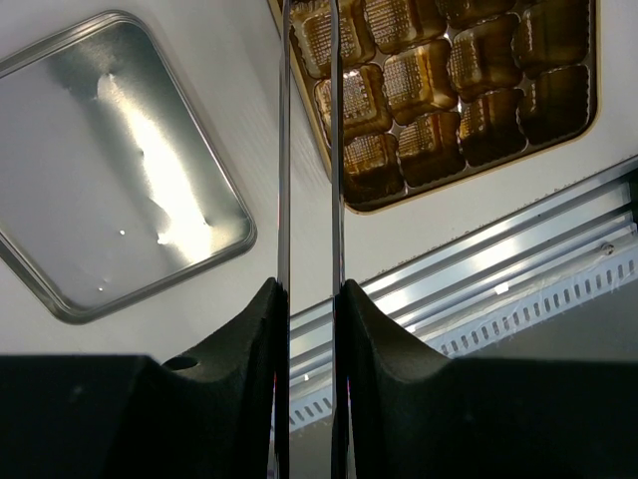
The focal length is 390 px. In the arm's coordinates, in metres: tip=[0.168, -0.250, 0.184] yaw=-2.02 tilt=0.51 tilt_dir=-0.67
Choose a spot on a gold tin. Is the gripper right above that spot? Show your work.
Gold tin: pixel (590, 91)
Going straight down, the gripper lands at: (287, 184)
Offset right in the image ≈ 0.194 m
Offset up in the image ≈ 0.070 m
Image right, in the arm's axes = (cos(yaw), sin(yaw)) = (cos(-2.02), sin(-2.02)) = (-0.434, -0.901)
Image up, in the arm's axes = (-sin(yaw), cos(yaw)) = (0.901, -0.434)
Move = offset right × image right + offset up × image up = 0.194 × (-0.434, -0.901) + 0.070 × (0.901, -0.434) = (-0.021, -0.205) m
New position = tip + move = (0.168, -0.250) + (-0.021, -0.205) = (0.147, -0.455) m
Length of the move = √((-0.021)² + (-0.205)²) = 0.206 m
Lined up (within 0.02 m)? 0.206 ≥ 0.02, so no
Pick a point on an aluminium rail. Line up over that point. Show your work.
Aluminium rail: pixel (498, 259)
Going straight down, the gripper lands at: (287, 184)
Offset right in the image ≈ 0.193 m
Offset up in the image ≈ -0.078 m
Image right, in the arm's axes = (cos(yaw), sin(yaw)) = (cos(-2.02), sin(-2.02)) = (-0.434, -0.901)
Image up, in the arm's axes = (-sin(yaw), cos(yaw)) = (0.901, -0.434)
Move = offset right × image right + offset up × image up = 0.193 × (-0.434, -0.901) + (-0.078) × (0.901, -0.434) = (-0.154, -0.140) m
New position = tip + move = (0.168, -0.250) + (-0.154, -0.140) = (0.014, -0.390) m
Length of the move = √((-0.154)² + (-0.140)²) = 0.208 m
Lined up before the move (within 0.02 m)? 0.208 ≥ 0.02, so no
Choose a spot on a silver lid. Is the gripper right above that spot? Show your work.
Silver lid: pixel (61, 289)
Going straight down, the gripper lands at: (287, 184)
Offset right in the image ≈ -0.190 m
Offset up in the image ≈ -0.085 m
Image right, in the arm's axes = (cos(yaw), sin(yaw)) = (cos(-2.02), sin(-2.02)) = (-0.434, -0.901)
Image up, in the arm's axes = (-sin(yaw), cos(yaw)) = (0.901, -0.434)
Move = offset right × image right + offset up × image up = -0.190 × (-0.434, -0.901) + (-0.085) × (0.901, -0.434) = (0.006, 0.208) m
New position = tip + move = (0.168, -0.250) + (0.006, 0.208) = (0.174, -0.042) m
Length of the move = √(0.006² + 0.208²) = 0.208 m
Lined up (within 0.02 m)? 0.208 ≥ 0.02, so no
